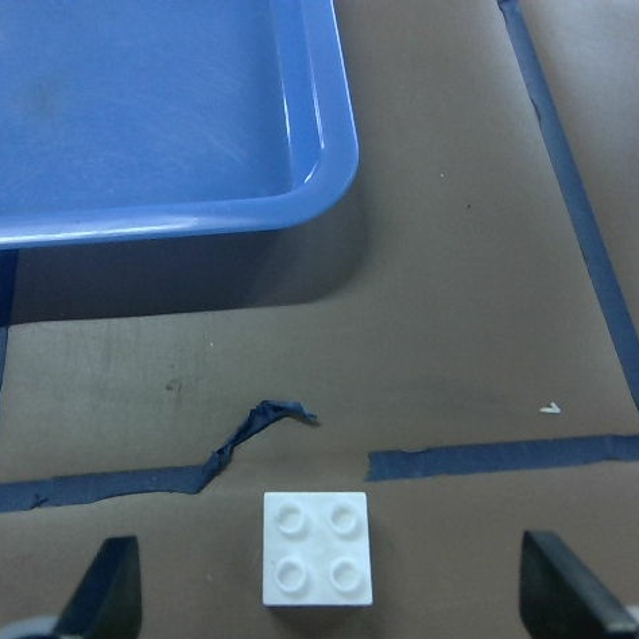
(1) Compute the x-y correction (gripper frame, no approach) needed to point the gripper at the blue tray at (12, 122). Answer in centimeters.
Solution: It's 13.4 centimetres left and 13.8 centimetres up in the gripper's frame.
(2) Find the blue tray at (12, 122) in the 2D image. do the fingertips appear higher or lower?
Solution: The fingertips are lower in the 2D image.
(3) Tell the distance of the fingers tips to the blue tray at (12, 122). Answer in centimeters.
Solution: 23.6 centimetres away.
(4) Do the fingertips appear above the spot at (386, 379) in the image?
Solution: No.
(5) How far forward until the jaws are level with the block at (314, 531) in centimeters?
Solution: Something like 2.4 centimetres.
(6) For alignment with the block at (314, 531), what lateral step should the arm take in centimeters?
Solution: It comes to 0.2 centimetres left.
